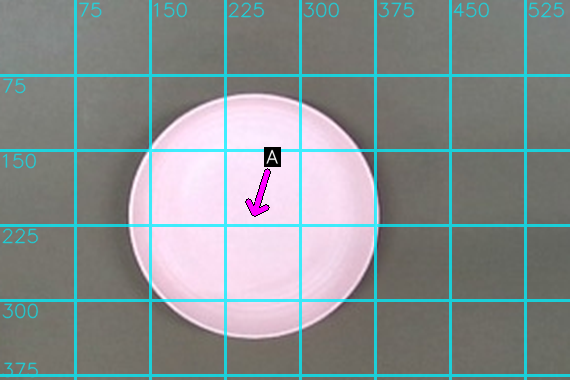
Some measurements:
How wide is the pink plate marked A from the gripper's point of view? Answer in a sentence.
It's about 20.4 cm across.
